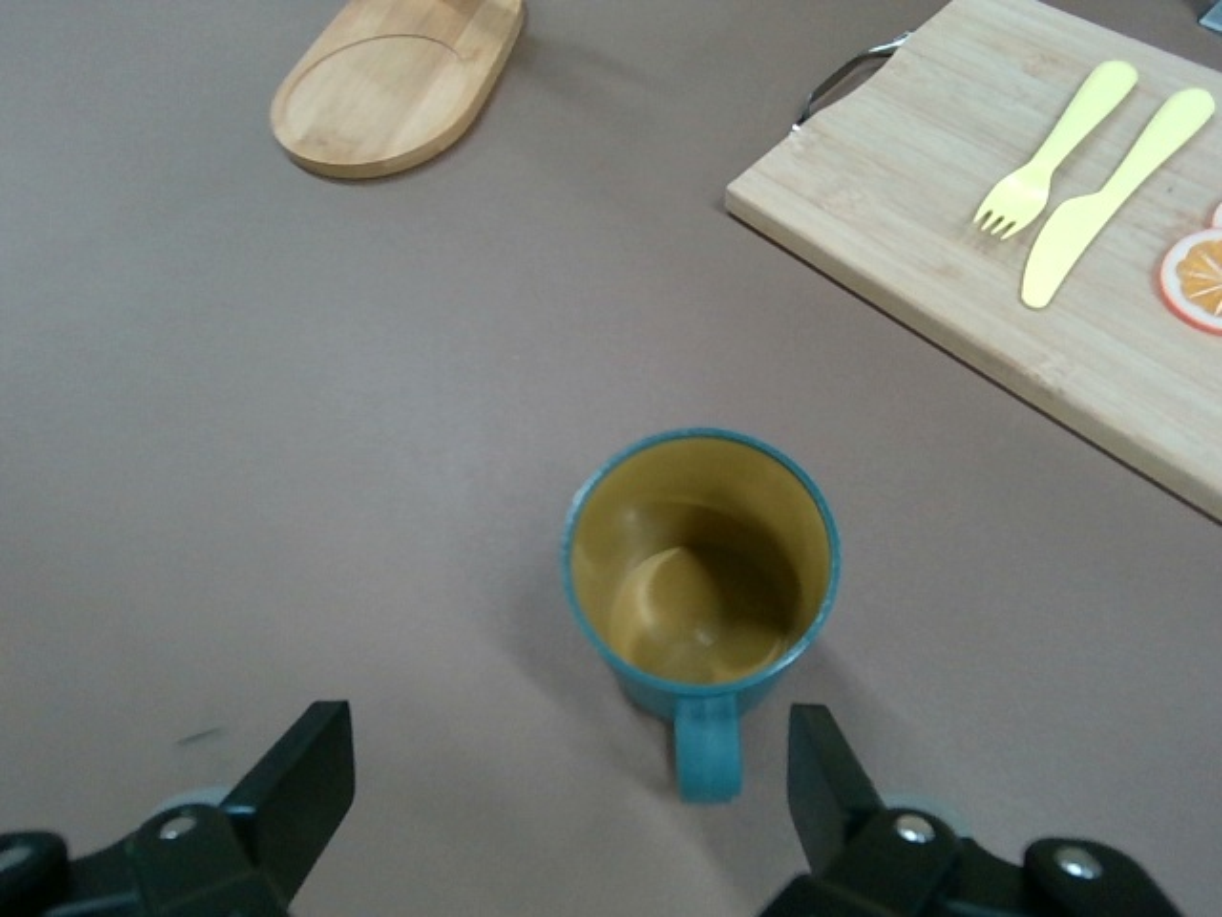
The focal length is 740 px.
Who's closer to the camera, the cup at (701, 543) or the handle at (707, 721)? The handle
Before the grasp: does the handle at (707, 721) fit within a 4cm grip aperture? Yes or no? Yes
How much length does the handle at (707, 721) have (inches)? 1.1in
